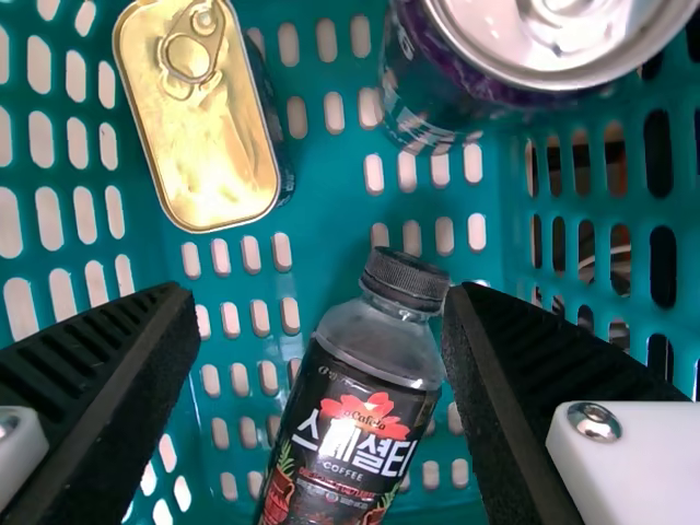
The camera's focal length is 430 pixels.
How far apart, point to point, are point 335,482 and the coffee bottle at 357,421 (inches)? Digits only.
1.2

How far away does the tin at 202,120 sit from the point where this was shot (inches)? Digits only.
7.2

Pick the nearer of the coffee bottle at 357,421 and the can at 569,38.
can

Point 335,482 — depth (inches)? Digits only.
7.4

depth from camera for point 193,20
Answer in inches. Digits only.
7.0

point 416,130 or point 366,293 nearer to camera
point 416,130

What distance is point 680,371 from the camera at (inches)? Digits only.
4.9

